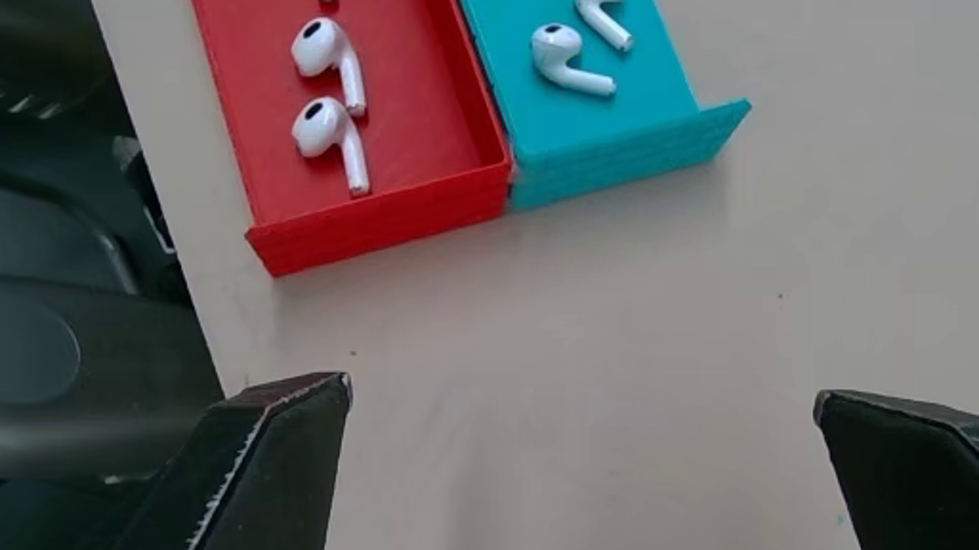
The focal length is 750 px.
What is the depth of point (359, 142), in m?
0.231
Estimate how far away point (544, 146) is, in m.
0.236
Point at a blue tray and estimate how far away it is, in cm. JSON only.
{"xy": [516, 2], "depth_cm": 24.8}
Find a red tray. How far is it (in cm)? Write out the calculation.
Location: (430, 128)
Edge pixels: (217, 89), (465, 27)
Size in pixels = √((465 − 217)² + (89 − 27)²) = 256 px
Actual size ≈ 8.0 cm
Depth = focal length × actual size / size in pixels = 750 × 8.0 / 256 = 23.4 cm
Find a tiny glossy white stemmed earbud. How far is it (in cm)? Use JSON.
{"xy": [325, 126], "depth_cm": 21.9}
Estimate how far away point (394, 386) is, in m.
0.216
